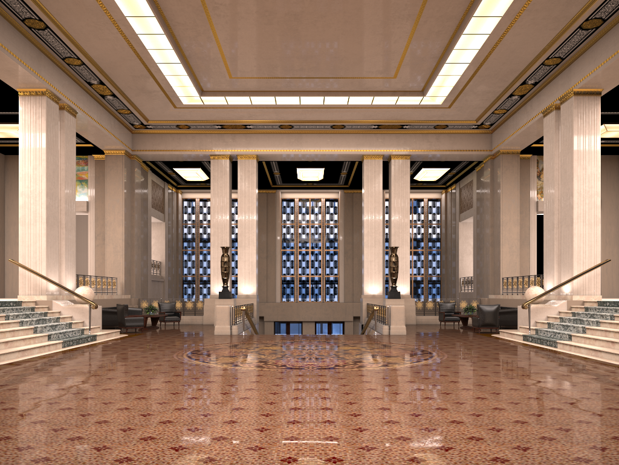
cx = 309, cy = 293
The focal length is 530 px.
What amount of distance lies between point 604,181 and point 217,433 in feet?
67.0

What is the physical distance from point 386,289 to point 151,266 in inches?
462

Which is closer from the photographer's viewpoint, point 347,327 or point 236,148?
point 236,148

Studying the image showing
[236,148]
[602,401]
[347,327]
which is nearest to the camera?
[602,401]

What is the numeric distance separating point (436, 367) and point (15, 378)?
237 inches

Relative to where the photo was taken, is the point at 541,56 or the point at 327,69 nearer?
the point at 541,56

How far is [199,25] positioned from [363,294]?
36.0ft

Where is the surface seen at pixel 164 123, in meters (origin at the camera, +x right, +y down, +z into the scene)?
(-5.20, -6.09, 19.12)

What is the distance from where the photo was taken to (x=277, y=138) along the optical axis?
1989cm

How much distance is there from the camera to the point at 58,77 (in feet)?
46.2

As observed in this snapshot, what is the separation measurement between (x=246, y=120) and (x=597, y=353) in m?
14.0

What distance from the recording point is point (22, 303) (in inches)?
510

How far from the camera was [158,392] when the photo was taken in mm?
6178

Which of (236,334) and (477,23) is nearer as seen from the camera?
(477,23)

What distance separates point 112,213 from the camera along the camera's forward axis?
19360 mm

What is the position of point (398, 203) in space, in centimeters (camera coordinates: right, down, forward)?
(334, -341, 2007)

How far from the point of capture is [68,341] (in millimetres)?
11390

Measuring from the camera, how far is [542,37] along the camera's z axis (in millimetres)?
12869

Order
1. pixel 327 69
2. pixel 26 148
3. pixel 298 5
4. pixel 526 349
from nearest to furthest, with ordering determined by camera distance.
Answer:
pixel 526 349
pixel 298 5
pixel 26 148
pixel 327 69

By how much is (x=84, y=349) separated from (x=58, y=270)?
4410 mm

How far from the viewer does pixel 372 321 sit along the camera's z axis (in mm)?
17498

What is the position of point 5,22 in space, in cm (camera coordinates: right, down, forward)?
(-663, -590, 1162)

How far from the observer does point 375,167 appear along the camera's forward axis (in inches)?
790
